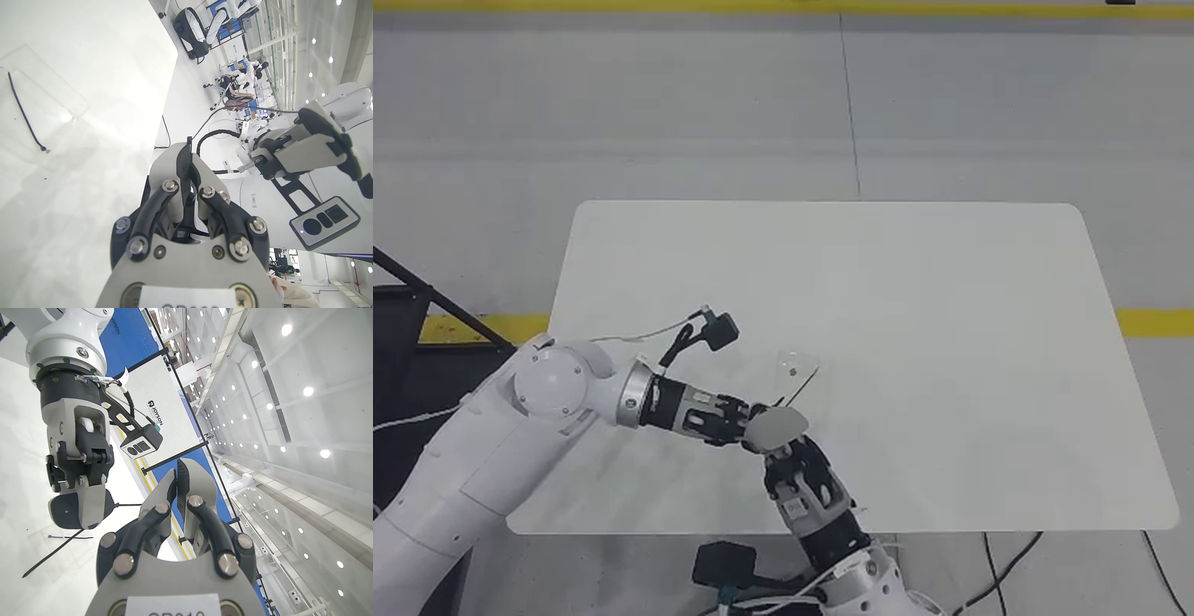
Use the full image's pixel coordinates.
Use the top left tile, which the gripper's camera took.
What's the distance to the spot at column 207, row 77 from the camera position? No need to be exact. 3.2m.
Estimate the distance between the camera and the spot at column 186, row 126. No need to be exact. 2.1m.
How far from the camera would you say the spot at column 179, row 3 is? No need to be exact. 2.5m.
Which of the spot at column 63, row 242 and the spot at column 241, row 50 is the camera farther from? The spot at column 241, row 50.
